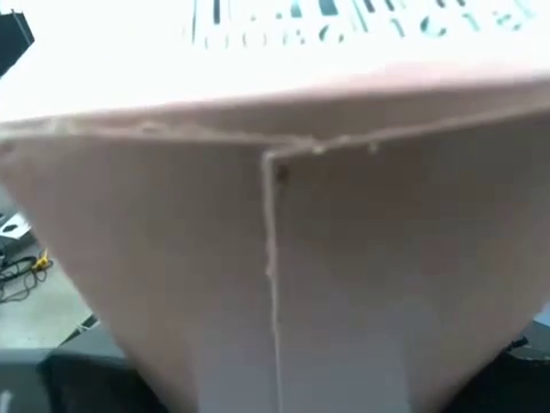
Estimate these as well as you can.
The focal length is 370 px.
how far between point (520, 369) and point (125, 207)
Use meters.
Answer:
0.060 meters
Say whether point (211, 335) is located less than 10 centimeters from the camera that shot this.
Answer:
yes
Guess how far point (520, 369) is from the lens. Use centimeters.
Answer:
5.4 centimeters
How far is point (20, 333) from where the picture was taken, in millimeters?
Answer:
1951 millimeters
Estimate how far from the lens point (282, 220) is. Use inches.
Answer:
1.9 inches
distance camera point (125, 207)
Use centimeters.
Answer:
4.7 centimeters
